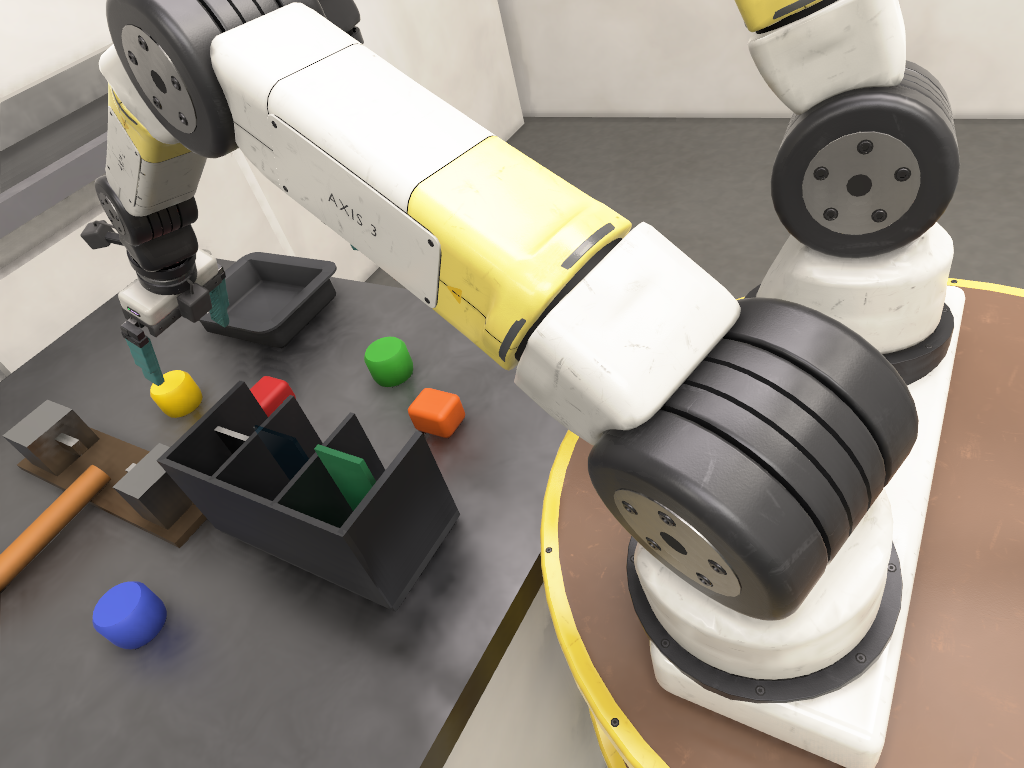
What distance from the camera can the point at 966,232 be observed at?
2111mm

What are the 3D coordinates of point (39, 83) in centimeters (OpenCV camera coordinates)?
(-106.3, -67.6, 156.7)

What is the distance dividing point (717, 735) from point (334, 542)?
339 millimetres

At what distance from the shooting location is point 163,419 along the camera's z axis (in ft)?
3.240

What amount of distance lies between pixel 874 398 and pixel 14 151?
6.029 feet

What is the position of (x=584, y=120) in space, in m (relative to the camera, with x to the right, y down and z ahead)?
(0.344, -1.251, 3.306)

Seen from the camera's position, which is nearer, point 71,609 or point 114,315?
point 71,609

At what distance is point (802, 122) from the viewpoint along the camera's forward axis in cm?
48.4

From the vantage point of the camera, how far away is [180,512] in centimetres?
82.2

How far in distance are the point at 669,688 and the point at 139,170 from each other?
1.880ft

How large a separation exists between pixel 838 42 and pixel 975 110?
104.91 inches

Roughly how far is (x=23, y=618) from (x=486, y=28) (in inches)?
115.37

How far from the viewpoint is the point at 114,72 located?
481mm

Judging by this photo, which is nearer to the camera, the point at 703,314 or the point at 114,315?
the point at 703,314

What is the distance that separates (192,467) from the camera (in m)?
0.739

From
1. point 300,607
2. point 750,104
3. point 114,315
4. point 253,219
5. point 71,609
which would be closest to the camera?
point 300,607

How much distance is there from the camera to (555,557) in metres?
0.568

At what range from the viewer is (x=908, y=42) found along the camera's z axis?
2.493 meters

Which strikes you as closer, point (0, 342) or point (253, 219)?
point (0, 342)

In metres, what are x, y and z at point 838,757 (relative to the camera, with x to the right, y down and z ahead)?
(0.189, 0.217, 0.404)

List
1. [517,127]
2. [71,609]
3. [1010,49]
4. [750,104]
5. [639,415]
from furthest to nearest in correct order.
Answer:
[517,127] > [750,104] > [1010,49] > [71,609] > [639,415]

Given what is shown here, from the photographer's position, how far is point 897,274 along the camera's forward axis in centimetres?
50.9

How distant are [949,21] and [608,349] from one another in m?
2.822
